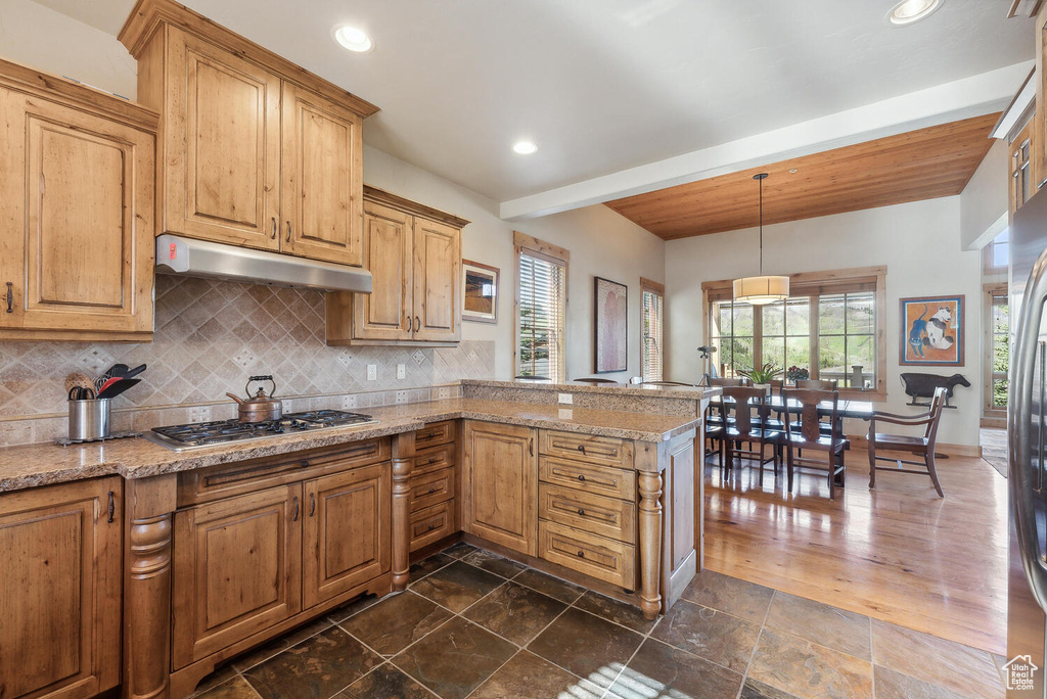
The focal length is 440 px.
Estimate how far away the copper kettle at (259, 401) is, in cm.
223.4
